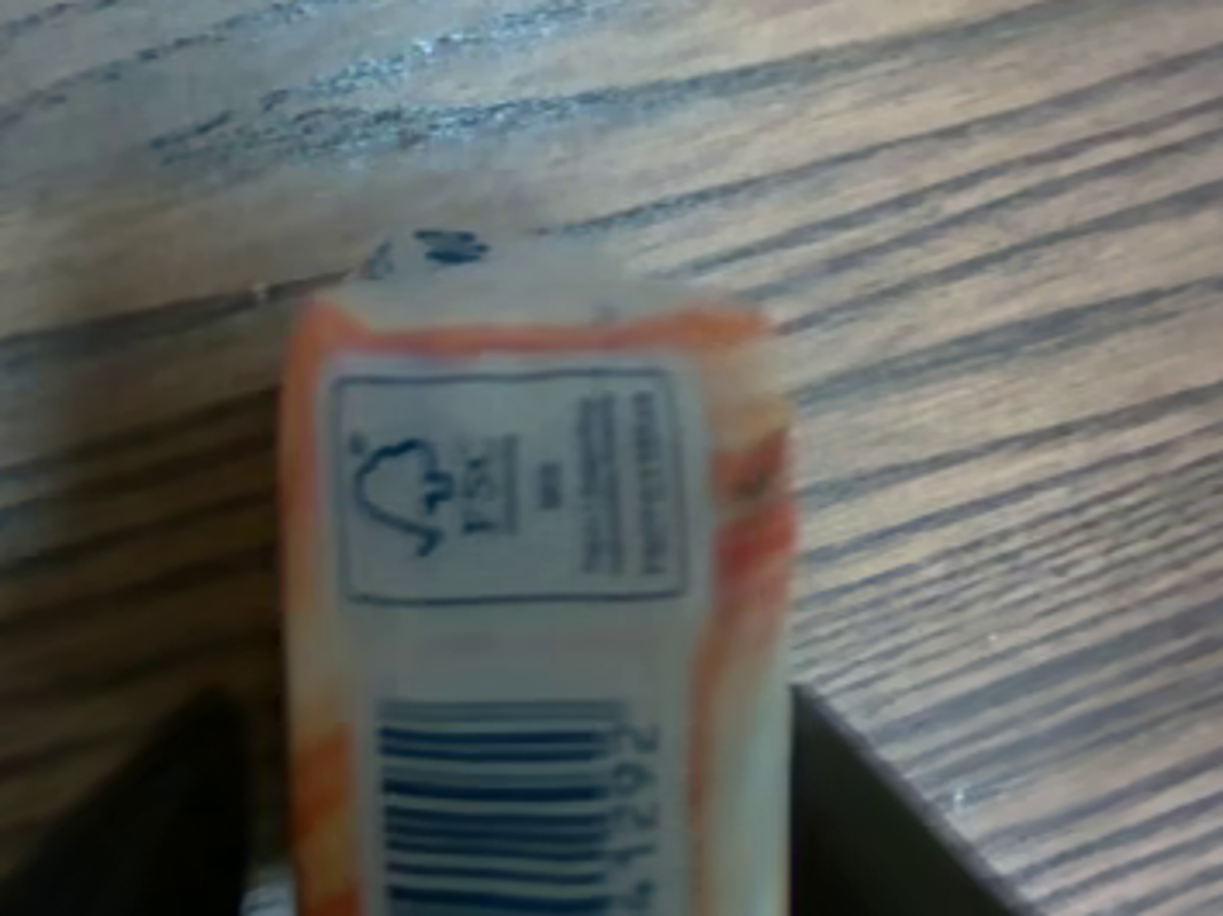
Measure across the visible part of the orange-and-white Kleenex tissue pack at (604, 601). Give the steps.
Actual size ≈ 2.6 cm
Edges: (285, 601), (785, 601)
Apparent size = 785 − 285 = 500 px
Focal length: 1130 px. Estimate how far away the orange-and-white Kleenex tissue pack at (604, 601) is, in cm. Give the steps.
Distance = focal length × actual size / apparent size = 1130 × 2.6 / 500 = 5.9 cm
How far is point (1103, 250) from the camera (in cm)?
11.2
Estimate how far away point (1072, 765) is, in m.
0.114
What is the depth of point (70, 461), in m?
0.099
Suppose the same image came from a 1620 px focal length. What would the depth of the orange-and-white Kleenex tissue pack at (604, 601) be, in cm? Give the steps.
Distance = focal length × actual size / apparent size = 1620 × 2.6 / 500 = 8.4 cm
